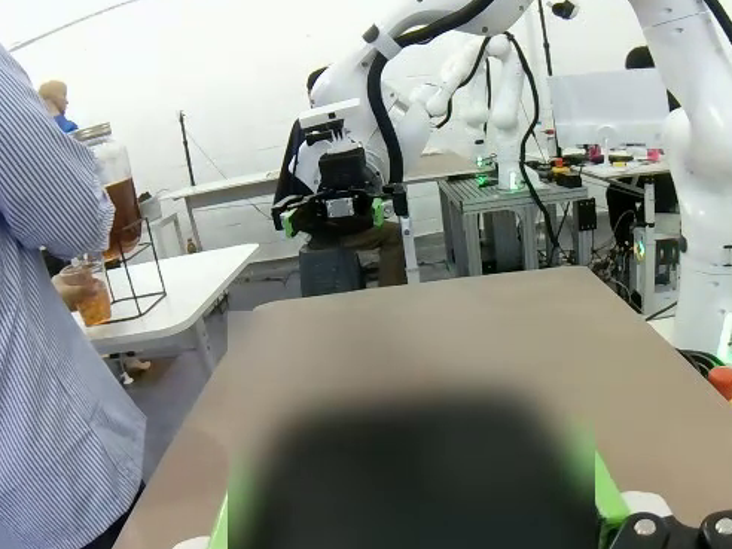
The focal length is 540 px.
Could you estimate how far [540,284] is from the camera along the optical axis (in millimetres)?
841

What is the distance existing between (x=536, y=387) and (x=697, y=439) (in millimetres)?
184

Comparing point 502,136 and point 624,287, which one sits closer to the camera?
point 502,136

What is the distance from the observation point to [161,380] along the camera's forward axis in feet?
9.177

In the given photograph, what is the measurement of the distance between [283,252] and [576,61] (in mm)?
2710

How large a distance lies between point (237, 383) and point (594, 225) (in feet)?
7.052

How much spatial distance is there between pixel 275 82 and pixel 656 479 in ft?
13.394

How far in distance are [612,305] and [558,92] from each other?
2.030 m

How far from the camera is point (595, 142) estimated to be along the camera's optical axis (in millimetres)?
2403

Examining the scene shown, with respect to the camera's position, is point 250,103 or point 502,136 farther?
point 250,103

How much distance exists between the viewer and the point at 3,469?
1.360ft

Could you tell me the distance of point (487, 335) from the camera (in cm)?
69.1

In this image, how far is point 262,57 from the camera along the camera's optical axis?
3.897 metres

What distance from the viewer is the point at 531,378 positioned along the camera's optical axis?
56.7 cm

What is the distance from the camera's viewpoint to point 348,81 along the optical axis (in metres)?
0.716

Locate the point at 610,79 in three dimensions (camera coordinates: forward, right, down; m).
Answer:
(2.195, 1.107, -0.924)

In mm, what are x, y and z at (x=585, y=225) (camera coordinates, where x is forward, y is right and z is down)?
(2387, 1032, -246)

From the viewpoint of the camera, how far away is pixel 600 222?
2.828m

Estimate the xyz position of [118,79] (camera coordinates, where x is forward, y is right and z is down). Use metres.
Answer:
(3.791, -1.980, -1.569)

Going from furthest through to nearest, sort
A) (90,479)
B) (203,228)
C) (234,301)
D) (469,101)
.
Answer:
(203,228) → (234,301) → (469,101) → (90,479)

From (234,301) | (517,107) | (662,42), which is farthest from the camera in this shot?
(234,301)

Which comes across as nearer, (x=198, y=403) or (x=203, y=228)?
(x=198, y=403)

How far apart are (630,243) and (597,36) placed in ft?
5.927
